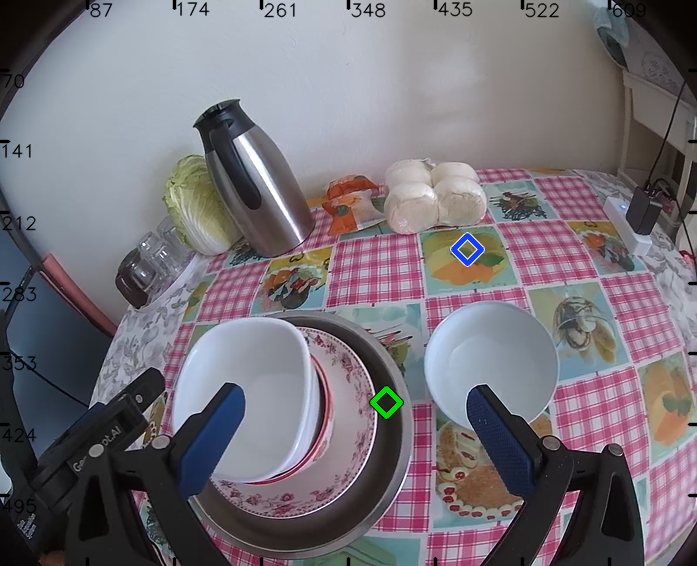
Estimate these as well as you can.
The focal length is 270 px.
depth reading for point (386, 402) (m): 0.197
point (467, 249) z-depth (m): 0.324
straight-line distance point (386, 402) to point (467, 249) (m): 0.232
